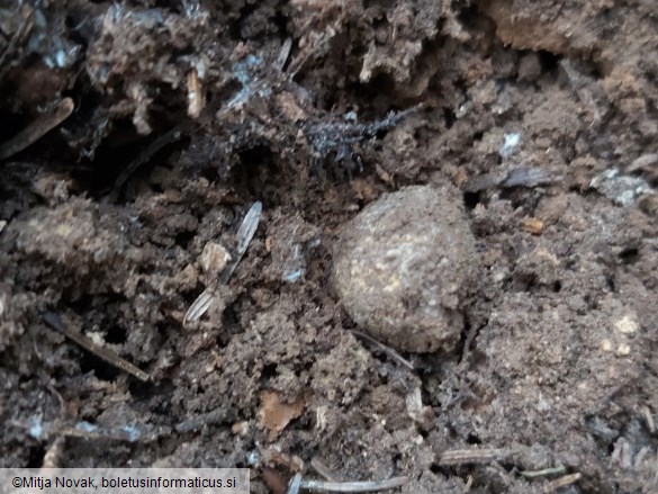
<question>What's the z-distance of the wood chip at pixel (279, 411) from the camera (mm)? Number only.</question>
<answer>154</answer>
<question>Please compute the straight-line distance between the wood chip at pixel (279, 411) and the dry twig at pixel (95, 347). I need it in mm. Number only.</question>
<answer>29</answer>
<question>How far away does the dry twig at pixel (95, 347) sit from the point where this was shot (mm)? Number only.</question>
<answer>147</answer>
<question>What's the camera's distance to the point at (128, 44) (mm)? Number only.</question>
<answer>140</answer>
<question>What's the distance from my viewpoint to the point at (494, 369) (mm)? Number only.</question>
<answer>155</answer>
<question>What's the depth of the point at (74, 251) in this frame (mm)? Number only.</question>
<answer>143</answer>
<question>So how far is the point at (494, 369) from the point at (128, 44) (mm)? Number only.</question>
<answer>71</answer>
